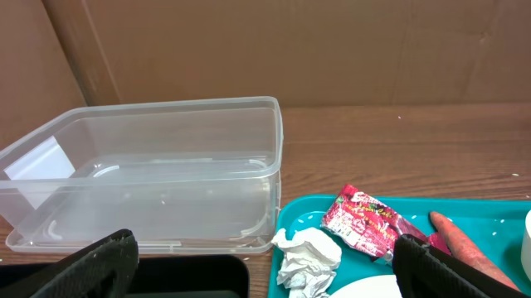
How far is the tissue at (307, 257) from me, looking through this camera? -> 9.5 inches
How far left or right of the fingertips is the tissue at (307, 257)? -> right: 1.5 inches
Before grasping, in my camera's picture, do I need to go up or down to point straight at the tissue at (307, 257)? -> down
